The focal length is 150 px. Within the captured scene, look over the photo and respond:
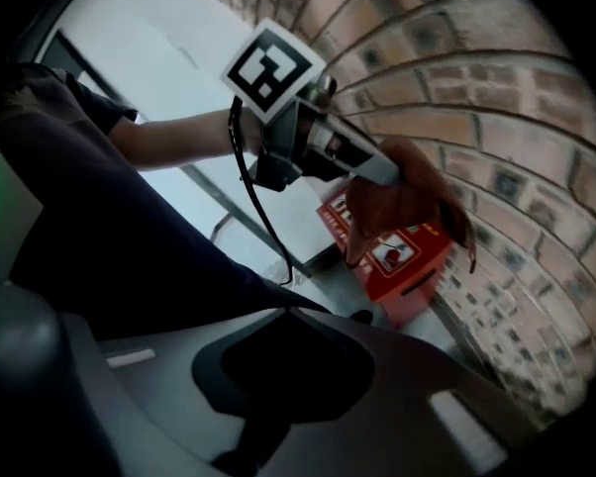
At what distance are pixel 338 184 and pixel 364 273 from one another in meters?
0.38

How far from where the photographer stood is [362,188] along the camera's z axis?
0.15m

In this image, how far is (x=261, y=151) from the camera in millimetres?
149

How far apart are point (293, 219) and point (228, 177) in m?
0.39

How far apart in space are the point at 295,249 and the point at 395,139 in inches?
32.94

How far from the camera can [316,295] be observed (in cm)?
97.6

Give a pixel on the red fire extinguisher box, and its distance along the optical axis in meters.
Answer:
(402, 261), 0.247 meters

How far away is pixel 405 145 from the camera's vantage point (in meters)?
0.12

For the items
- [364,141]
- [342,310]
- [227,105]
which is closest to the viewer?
[364,141]

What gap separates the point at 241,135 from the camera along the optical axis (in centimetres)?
13.8

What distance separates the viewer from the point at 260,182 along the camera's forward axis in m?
0.17

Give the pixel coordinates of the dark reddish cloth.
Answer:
(410, 198)

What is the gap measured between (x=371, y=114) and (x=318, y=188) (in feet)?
1.03

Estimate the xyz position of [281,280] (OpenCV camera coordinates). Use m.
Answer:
(-0.139, 0.363, 1.252)

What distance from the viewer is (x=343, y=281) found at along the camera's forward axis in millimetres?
930

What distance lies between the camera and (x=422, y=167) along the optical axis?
110mm

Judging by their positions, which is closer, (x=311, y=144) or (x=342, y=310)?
(x=311, y=144)

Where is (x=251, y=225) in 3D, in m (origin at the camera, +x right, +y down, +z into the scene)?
(-0.242, -0.071, 0.761)

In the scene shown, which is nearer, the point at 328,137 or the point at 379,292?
the point at 328,137
